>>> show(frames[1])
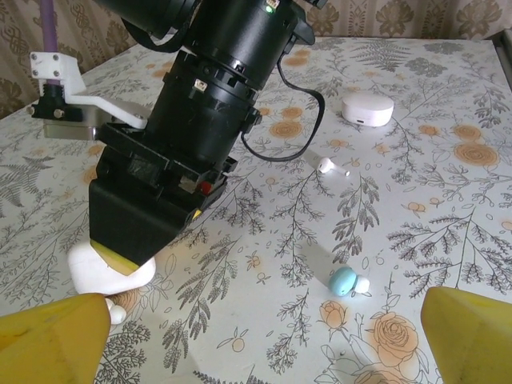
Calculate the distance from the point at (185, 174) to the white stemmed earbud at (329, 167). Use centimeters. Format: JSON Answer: {"answer_cm": 18.2}
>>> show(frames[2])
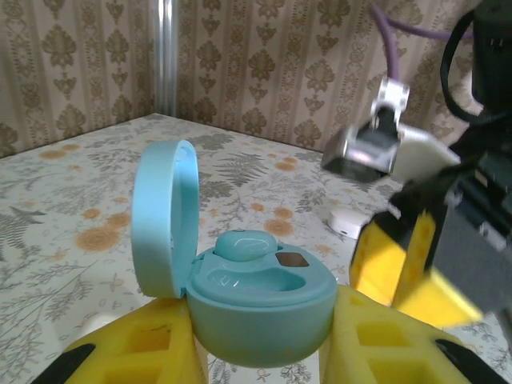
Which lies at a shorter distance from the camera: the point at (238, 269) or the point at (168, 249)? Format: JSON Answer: {"answer": "point at (168, 249)"}
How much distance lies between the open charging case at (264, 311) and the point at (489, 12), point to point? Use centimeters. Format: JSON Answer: {"answer_cm": 21.8}
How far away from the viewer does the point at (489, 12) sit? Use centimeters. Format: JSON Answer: {"answer_cm": 17.9}
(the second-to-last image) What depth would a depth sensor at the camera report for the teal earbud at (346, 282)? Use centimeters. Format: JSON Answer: {"answer_cm": 21.1}
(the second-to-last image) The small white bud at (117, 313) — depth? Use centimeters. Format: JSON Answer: {"answer_cm": 21.5}
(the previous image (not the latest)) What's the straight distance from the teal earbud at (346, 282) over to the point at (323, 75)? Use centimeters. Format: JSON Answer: {"answer_cm": 37.3}
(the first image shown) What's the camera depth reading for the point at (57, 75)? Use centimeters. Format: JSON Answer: {"answer_cm": 18.6}
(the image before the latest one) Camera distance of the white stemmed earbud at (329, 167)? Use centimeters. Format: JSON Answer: {"answer_cm": 31.3}
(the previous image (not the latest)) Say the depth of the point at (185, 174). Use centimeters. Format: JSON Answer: {"answer_cm": 16.9}
